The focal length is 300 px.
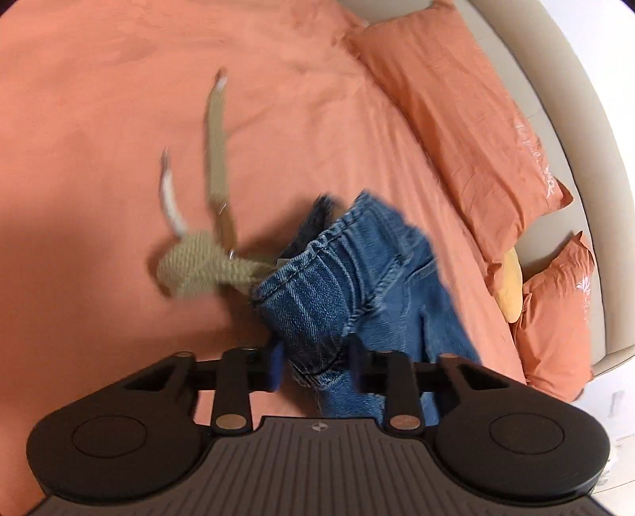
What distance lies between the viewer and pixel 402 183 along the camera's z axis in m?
0.488

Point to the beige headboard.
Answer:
[556,99]

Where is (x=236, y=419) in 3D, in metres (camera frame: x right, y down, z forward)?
(-0.019, 0.037, 0.061)

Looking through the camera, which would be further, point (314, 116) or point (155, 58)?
point (314, 116)

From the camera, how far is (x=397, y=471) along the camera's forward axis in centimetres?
4.5

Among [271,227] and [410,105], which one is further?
[410,105]

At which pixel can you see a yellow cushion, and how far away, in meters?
(509, 286), 0.657 meters

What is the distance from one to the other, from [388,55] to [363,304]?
2.262ft

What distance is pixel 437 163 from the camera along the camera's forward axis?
2.033ft

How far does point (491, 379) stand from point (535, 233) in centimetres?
100.3

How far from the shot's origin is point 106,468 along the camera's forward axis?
0.119 feet

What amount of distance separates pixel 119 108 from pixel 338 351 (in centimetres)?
23.9

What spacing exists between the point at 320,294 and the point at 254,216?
124mm

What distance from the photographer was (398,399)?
0.071 metres

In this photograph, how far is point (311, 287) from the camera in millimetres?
146

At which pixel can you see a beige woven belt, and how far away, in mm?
[198,266], 167 mm

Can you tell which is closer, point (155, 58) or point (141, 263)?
point (141, 263)

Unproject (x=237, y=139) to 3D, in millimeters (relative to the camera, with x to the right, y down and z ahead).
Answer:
(-76, -123, 256)

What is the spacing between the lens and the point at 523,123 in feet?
1.972

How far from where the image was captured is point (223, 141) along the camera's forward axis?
241 millimetres
